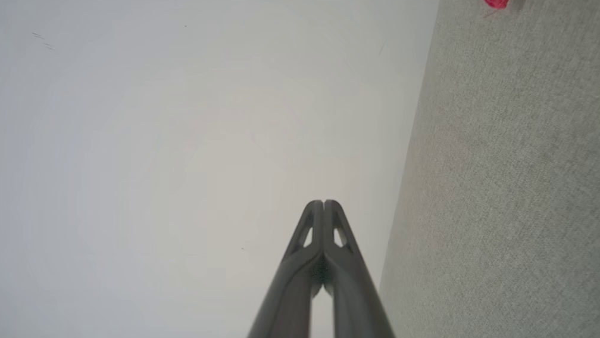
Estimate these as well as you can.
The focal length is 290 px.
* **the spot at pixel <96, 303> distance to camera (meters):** 0.766
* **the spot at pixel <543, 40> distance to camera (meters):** 0.148
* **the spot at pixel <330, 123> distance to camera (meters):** 0.584
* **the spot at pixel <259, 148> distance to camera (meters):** 0.599
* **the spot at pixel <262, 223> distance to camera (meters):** 0.679
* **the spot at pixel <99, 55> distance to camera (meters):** 0.510
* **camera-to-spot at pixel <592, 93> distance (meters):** 0.120
